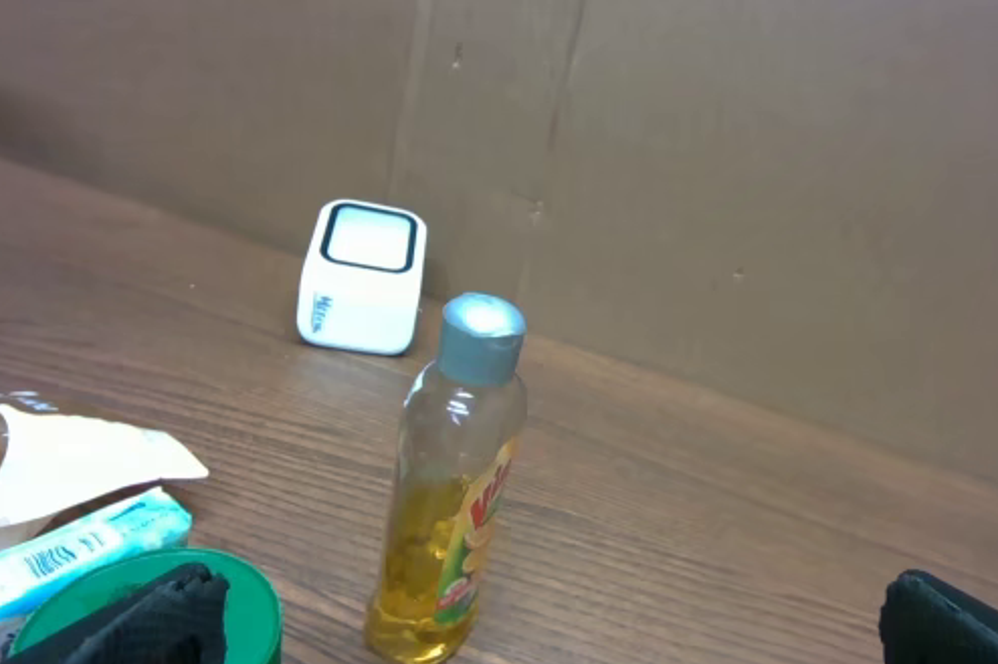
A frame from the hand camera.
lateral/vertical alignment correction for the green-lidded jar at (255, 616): 94 mm left, then 79 mm down
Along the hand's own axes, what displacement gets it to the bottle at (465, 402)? 39 mm left, then 42 mm down, then 139 mm forward
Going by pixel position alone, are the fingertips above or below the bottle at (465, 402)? below
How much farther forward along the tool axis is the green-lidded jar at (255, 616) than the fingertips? about 72 mm
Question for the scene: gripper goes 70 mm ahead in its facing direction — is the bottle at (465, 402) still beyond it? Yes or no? yes
